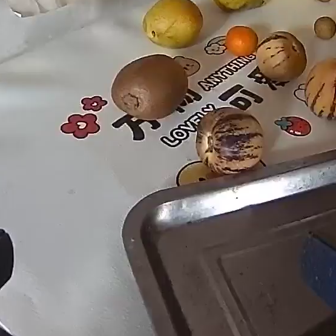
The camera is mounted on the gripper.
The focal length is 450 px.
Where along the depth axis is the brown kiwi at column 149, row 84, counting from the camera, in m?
0.349 m.

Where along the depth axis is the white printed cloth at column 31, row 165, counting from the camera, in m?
0.332 m.

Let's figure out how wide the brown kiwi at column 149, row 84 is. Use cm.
6.1 cm.

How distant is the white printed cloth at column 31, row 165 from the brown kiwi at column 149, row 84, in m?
0.110 m.

